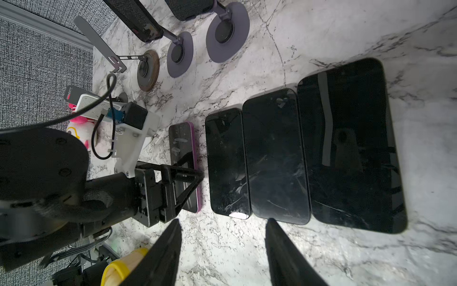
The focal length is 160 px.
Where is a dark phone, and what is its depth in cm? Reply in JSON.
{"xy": [275, 160], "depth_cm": 19.4}
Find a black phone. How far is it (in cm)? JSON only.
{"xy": [186, 9], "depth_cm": 21.2}
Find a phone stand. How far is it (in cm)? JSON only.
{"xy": [227, 33], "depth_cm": 24.9}
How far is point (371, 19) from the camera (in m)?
0.152
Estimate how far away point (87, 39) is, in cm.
69.6
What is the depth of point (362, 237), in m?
0.151
